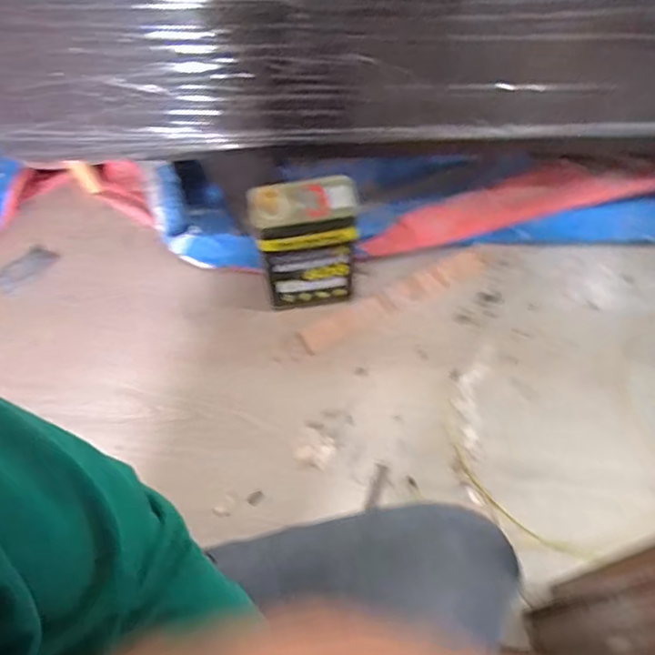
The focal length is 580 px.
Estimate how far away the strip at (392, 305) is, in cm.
111.8
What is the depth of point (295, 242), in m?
0.987
